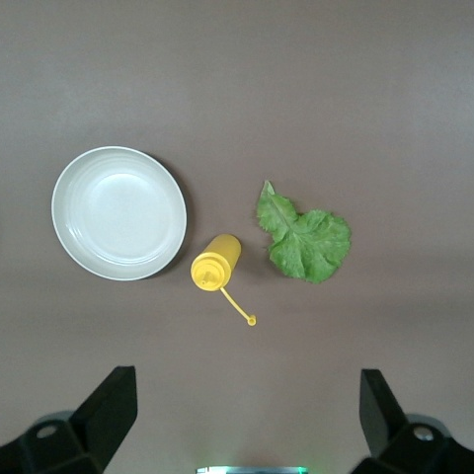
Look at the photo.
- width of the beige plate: 197 mm
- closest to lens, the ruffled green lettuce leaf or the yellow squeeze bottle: the yellow squeeze bottle
